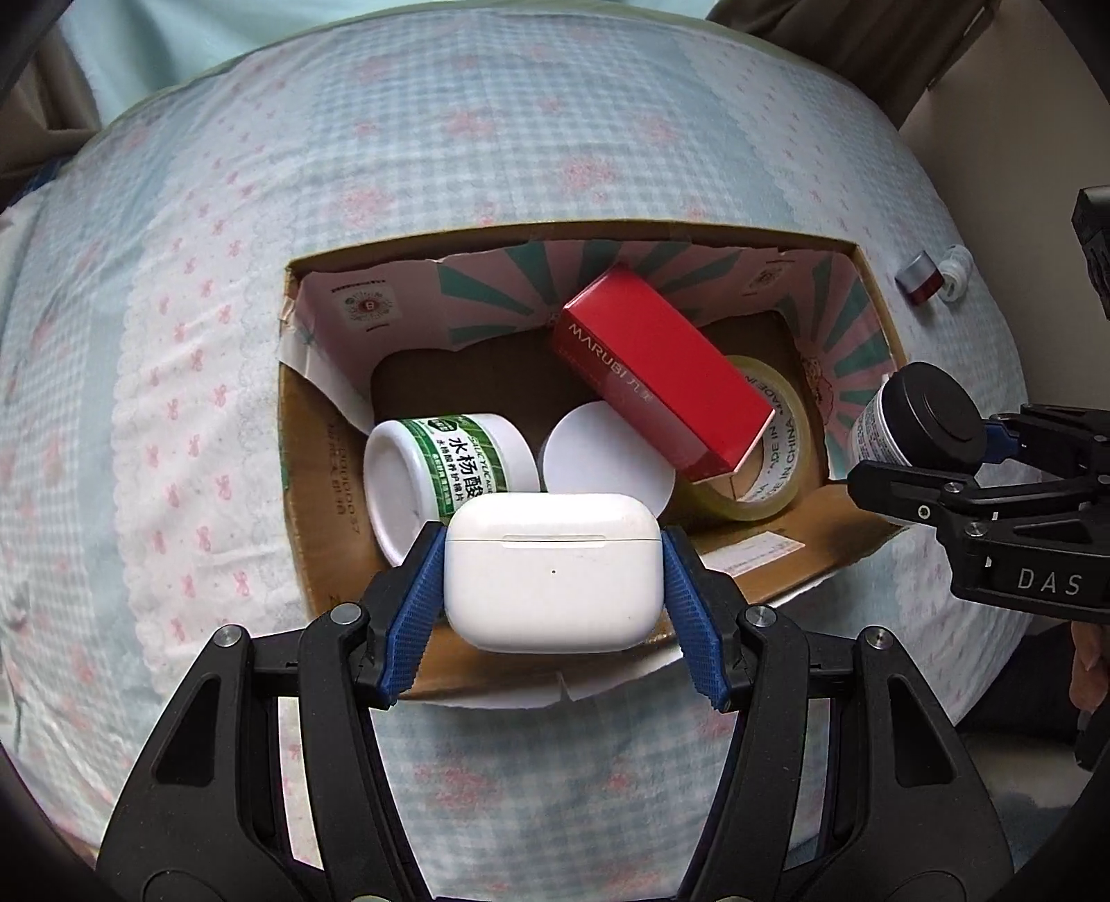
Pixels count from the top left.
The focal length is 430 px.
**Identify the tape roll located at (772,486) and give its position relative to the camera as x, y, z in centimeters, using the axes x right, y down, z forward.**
(13.1, 3.7, 23.2)

